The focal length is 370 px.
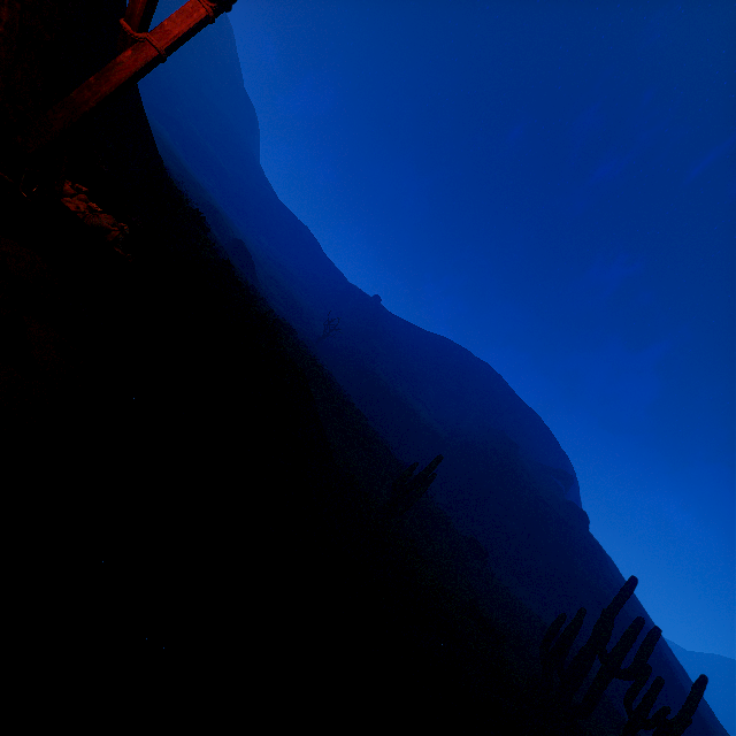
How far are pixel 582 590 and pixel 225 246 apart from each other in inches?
2347

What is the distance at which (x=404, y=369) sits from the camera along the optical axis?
2953 inches

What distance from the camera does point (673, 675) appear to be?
37688 mm

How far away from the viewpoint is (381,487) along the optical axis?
24453 mm

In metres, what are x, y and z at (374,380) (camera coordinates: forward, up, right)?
(58.84, -1.93, 1.01)

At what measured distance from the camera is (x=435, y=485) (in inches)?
1785

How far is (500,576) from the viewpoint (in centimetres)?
3666

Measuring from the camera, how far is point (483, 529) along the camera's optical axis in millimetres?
42656

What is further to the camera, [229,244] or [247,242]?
[247,242]

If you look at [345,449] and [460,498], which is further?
[460,498]

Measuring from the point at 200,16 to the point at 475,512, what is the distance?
48.1 meters

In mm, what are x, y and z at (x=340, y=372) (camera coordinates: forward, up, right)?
(58688, -642, -4310)

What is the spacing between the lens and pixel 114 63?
476 cm

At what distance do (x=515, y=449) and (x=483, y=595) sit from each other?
43.6m

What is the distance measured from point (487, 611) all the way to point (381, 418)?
3071cm

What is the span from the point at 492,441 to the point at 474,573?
39137 millimetres

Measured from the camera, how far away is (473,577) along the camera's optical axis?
25.8 metres

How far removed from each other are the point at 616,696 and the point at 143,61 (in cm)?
4792

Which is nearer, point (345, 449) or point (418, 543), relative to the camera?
point (418, 543)

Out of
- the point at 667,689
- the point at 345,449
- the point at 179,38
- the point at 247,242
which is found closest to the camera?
the point at 179,38

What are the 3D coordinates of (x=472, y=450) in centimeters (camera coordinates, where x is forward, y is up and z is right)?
(5816, -1299, 1645)

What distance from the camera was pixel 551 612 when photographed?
3706 centimetres

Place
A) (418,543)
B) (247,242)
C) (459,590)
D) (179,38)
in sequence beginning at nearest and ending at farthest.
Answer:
1. (179,38)
2. (459,590)
3. (418,543)
4. (247,242)
